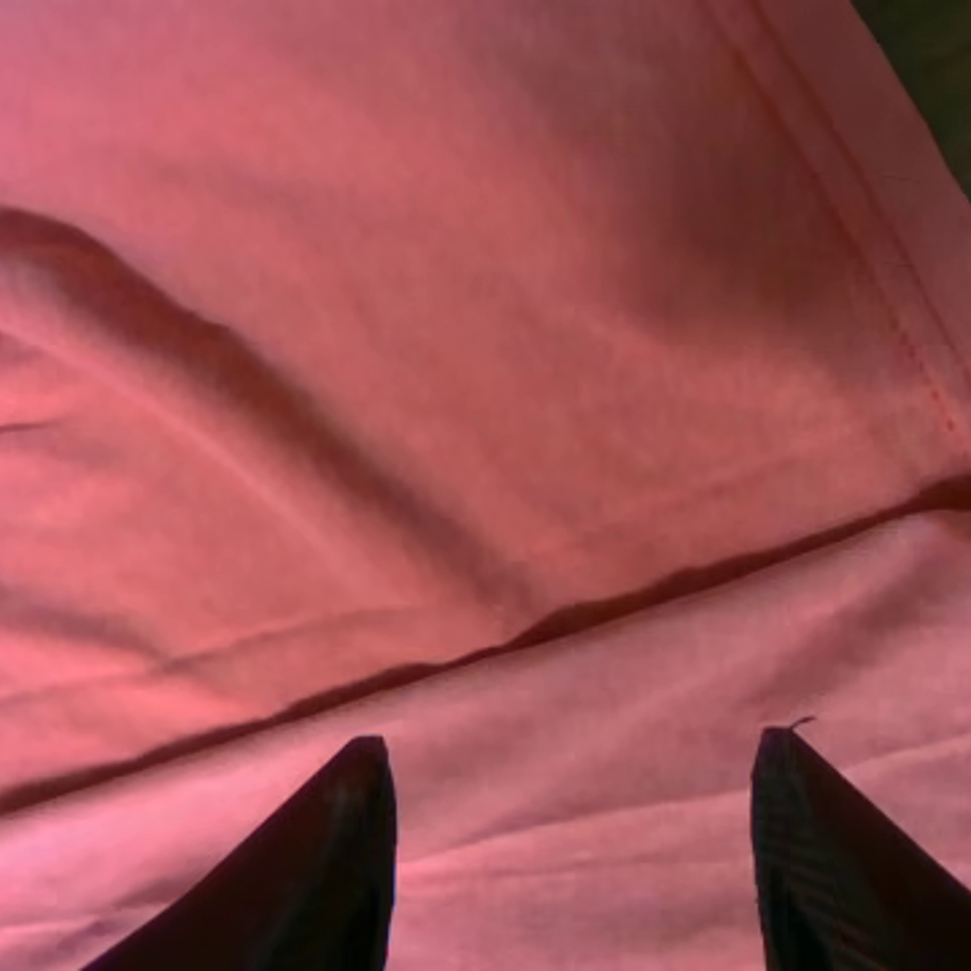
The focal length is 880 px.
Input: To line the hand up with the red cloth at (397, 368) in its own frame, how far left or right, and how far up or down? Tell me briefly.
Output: Go 33 mm to the left and 20 mm up.
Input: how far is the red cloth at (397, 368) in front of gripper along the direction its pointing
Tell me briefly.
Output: That'd be 92 mm.
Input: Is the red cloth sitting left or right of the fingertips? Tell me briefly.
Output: My answer: left.
